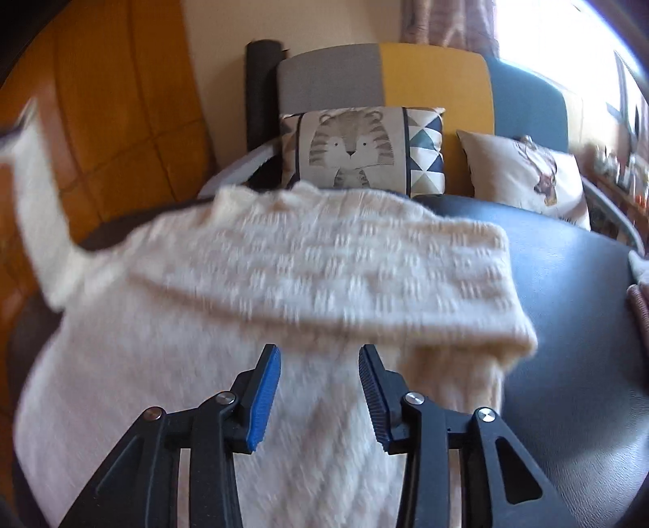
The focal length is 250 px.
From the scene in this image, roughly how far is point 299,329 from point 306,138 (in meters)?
0.680

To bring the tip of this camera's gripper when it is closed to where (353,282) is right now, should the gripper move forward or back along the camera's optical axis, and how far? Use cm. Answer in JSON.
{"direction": "forward", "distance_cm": 4.2}

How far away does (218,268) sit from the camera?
0.216 metres

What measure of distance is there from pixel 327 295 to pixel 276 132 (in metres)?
0.918

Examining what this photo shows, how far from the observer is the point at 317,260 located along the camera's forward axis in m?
0.193

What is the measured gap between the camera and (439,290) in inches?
5.91

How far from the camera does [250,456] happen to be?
0.333 ft

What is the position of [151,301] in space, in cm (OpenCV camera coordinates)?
(-16.5, 1.7, 20.7)

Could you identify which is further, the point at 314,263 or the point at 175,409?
the point at 314,263

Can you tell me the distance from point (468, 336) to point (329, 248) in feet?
0.408

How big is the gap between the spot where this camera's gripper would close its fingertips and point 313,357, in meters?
0.012

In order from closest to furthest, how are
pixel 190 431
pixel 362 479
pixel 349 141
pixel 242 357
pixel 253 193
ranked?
pixel 190 431
pixel 362 479
pixel 242 357
pixel 253 193
pixel 349 141

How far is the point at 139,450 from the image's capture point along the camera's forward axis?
47 mm

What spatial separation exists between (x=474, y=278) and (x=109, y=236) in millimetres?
665

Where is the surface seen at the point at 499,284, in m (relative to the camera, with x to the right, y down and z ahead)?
(0.122, 0.000, 0.138)

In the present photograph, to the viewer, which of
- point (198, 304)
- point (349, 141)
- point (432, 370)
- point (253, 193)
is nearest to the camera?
point (432, 370)

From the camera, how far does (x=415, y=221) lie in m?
0.212

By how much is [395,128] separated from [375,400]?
0.709 meters

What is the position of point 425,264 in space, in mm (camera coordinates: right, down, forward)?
(79, -15, 173)

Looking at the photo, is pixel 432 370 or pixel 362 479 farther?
pixel 432 370

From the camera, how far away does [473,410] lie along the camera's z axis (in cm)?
9.6

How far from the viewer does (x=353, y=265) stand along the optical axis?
18.5 cm

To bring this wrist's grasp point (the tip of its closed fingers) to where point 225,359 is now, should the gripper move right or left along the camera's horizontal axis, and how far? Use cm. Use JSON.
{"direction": "left", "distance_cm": 6.2}

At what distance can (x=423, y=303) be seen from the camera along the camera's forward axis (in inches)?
5.65

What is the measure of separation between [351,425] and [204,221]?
0.289m

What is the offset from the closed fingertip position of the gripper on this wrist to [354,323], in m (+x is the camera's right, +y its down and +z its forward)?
(0.019, -0.015, 0.010)

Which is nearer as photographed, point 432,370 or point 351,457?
point 351,457
